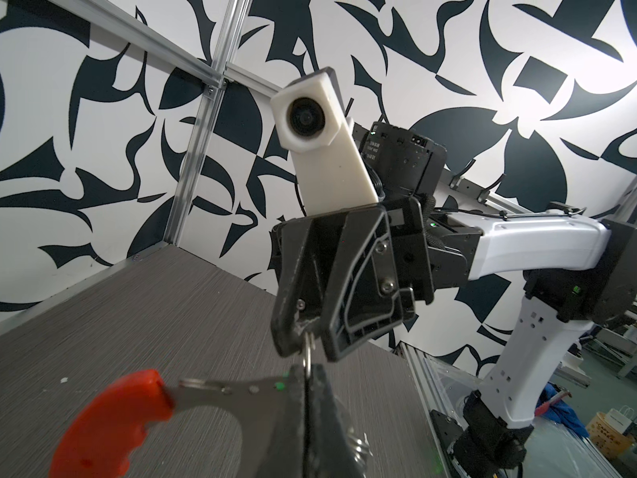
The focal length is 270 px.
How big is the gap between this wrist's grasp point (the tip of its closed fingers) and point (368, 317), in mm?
59

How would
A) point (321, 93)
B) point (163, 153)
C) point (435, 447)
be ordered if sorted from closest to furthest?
1. point (321, 93)
2. point (435, 447)
3. point (163, 153)

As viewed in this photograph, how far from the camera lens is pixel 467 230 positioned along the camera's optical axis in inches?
11.19

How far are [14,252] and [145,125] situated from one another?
0.28m

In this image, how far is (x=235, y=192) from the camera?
711 millimetres

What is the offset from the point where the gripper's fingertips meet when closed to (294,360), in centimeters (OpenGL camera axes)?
(-4.6, -18.6, -45.9)

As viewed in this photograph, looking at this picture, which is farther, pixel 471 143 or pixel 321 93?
pixel 471 143

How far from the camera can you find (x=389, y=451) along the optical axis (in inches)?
18.96

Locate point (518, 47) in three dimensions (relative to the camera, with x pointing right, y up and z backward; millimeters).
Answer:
(425, 385, -585)

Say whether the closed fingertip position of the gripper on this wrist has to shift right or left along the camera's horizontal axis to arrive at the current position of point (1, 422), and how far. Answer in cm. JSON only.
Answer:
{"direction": "left", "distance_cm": 33.5}

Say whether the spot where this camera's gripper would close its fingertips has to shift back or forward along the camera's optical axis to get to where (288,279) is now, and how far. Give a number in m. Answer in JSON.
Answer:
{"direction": "forward", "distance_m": 0.028}

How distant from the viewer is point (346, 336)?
12.4cm

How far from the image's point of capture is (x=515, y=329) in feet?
1.43

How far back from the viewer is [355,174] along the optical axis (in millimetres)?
164

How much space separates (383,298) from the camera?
15.2 centimetres

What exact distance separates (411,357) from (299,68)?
30.18 inches

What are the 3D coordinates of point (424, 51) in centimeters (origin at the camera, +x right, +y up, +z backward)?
(23.3, 39.0, -59.6)

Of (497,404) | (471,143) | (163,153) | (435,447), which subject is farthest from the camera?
(471,143)

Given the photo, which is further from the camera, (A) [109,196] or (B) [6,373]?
(A) [109,196]

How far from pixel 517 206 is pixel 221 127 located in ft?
2.47

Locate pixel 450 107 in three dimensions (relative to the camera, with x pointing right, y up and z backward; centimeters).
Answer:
(30.1, 28.4, -62.4)

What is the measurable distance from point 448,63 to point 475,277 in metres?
0.52

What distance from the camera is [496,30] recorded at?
57.8 cm

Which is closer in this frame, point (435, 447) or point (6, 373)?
point (6, 373)

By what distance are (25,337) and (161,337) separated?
0.17m

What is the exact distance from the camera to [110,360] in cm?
38.1

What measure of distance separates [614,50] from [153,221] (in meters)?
1.08
